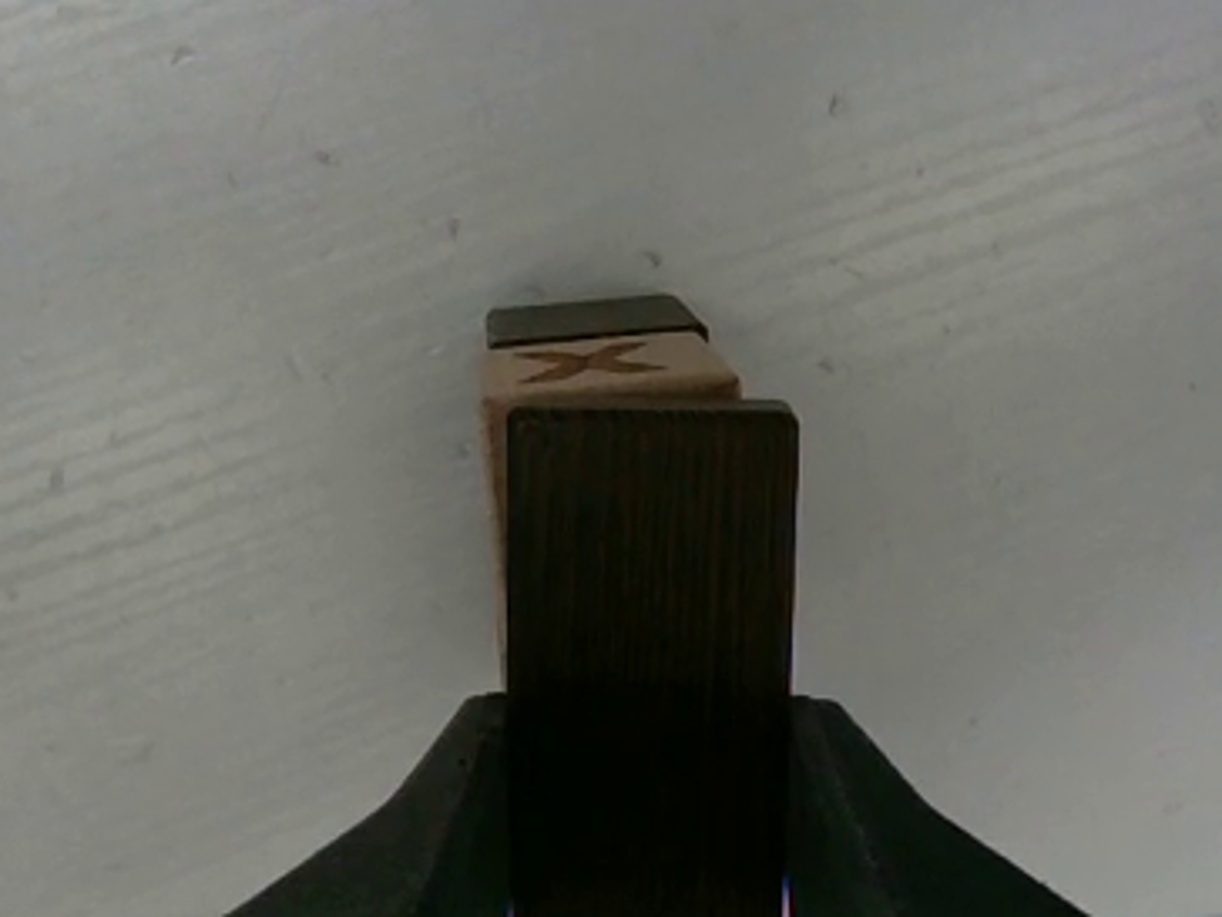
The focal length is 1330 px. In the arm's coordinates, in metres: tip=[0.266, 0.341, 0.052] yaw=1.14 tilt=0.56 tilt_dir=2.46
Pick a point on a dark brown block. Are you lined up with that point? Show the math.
Dark brown block: at (652, 512)
Going straight down, the gripper lands at: (662, 690)
Offset right in the image ≈ -0.002 m
Offset up in the image ≈ 0.024 m
Image right, in the arm's axes = (cos(yaw), sin(yaw)) = (cos(1.14), sin(1.14)) = (0.418, 0.909)
Image up, in the arm's axes = (-sin(yaw), cos(yaw)) = (-0.909, 0.418)
Move = offset right × image right + offset up × image up = -0.002 × (0.418, 0.909) + 0.024 × (-0.909, 0.418) = (-0.023, 0.008) m
New position = tip + move = (0.266, 0.341) + (-0.023, 0.008) = (0.243, 0.349) m
Distance to move = √((-0.023)² + 0.008²) = 0.024 m
Lined up (within 0.02 m)? 0.024 ≥ 0.02, so no
